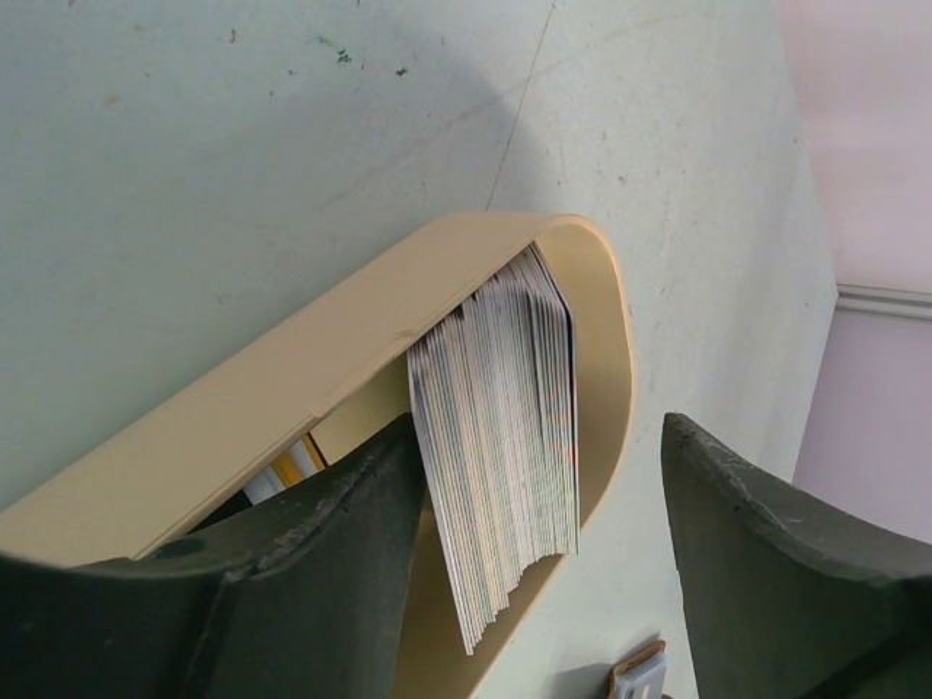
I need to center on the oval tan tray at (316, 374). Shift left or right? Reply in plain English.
The oval tan tray at (316, 374) is positioned to the gripper's left.
